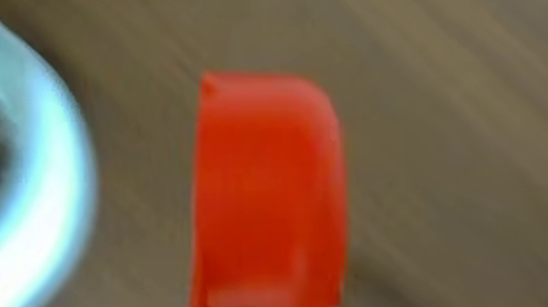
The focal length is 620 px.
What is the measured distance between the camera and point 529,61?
1.302 ft

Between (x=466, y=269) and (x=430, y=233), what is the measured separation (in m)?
0.028

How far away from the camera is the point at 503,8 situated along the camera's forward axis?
1.307 feet

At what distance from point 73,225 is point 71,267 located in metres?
0.032

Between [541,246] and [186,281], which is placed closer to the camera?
[186,281]

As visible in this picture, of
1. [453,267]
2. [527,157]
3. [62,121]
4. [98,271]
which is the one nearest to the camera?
[62,121]

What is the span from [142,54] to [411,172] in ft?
0.529

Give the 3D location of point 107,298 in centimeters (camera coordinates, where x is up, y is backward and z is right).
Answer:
(-7.0, -28.9, -8.0)

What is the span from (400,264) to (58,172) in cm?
18.7

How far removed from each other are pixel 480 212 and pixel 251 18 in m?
0.169

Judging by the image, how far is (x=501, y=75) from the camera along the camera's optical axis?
1.273 ft

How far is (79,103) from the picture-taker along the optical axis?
30.4cm

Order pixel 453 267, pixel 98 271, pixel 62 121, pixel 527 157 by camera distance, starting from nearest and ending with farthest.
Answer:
pixel 62 121 → pixel 98 271 → pixel 453 267 → pixel 527 157

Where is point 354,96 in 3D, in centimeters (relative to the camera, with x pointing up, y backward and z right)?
(3.2, -35.4, 4.3)

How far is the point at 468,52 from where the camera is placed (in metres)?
0.384

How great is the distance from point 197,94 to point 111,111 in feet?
0.151

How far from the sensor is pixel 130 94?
31.3 cm

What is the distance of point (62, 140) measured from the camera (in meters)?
0.260

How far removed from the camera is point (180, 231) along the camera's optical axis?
12.09 inches

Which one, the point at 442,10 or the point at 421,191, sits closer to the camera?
the point at 421,191

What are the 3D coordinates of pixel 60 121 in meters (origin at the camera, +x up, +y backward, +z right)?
(0.014, -0.263, -0.094)

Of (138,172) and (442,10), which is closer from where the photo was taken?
(138,172)

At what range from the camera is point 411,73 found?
36.9cm
